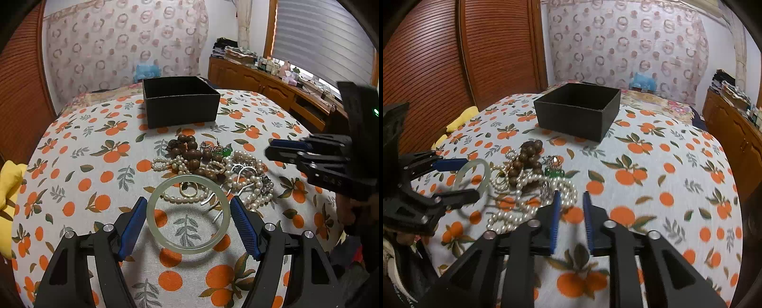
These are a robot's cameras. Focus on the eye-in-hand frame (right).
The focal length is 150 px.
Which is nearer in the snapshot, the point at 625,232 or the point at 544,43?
the point at 625,232

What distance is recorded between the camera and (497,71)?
819mm

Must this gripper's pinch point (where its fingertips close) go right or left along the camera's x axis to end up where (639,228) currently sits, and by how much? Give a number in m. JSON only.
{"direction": "right", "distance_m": 0.070}

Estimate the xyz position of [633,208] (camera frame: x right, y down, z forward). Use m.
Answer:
(0.069, 0.055, 0.147)

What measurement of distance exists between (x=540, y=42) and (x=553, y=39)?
0.220 m

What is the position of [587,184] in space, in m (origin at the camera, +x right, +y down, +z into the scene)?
(0.020, 0.030, 0.177)

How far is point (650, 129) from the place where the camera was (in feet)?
0.836

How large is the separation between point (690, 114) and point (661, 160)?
1.220 metres

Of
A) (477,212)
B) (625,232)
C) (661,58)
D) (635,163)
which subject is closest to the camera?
(625,232)

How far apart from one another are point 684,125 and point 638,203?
0.828ft

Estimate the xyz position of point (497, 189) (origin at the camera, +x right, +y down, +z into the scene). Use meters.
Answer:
(-0.102, 0.040, 0.178)

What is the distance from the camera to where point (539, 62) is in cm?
117.5

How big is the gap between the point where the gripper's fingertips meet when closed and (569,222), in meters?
0.033

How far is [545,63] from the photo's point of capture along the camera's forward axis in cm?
189.0

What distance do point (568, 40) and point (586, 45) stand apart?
0.959ft

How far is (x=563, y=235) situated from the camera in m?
0.133

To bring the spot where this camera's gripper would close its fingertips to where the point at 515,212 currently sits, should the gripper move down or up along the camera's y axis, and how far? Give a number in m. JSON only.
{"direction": "down", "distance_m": 0.025}

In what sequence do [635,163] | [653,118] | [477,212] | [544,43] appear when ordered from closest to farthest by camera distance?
[477,212] → [635,163] → [653,118] → [544,43]

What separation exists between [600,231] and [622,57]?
2148mm

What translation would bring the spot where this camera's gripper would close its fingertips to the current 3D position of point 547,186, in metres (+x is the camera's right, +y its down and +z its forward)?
(-0.030, -0.005, 0.042)

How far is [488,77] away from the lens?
2.552 ft

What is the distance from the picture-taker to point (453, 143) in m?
0.283

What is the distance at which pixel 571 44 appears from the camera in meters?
1.646

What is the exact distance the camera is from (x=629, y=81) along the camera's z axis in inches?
68.26

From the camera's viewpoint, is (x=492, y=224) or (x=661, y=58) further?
(x=661, y=58)

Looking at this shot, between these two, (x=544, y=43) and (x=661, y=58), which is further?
(x=544, y=43)

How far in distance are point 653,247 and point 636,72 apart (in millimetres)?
2158
